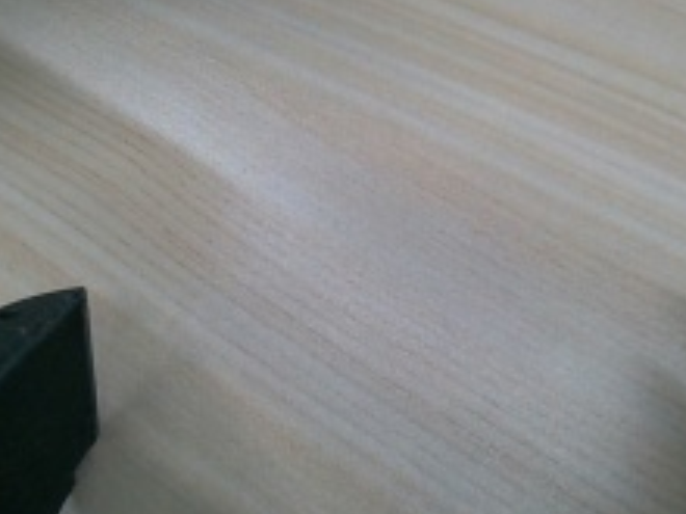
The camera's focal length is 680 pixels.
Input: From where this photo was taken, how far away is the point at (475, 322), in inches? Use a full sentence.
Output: The depth of the point at (475, 322) is 4 inches.
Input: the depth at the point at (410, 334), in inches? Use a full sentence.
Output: From the lens, the point at (410, 334) is about 4 inches away.
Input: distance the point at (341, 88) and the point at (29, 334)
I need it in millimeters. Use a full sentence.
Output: Measured in 3D, the distance from the point at (341, 88) to the point at (29, 334) is 82 millimeters.
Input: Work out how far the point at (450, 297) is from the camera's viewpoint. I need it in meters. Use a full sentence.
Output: Relative to the camera, the point at (450, 297) sits at a depth of 0.11 meters.
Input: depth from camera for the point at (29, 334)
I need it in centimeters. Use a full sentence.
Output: Measured from the camera, the point at (29, 334) is 7 centimeters away.
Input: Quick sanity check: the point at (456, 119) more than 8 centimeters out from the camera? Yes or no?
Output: Yes
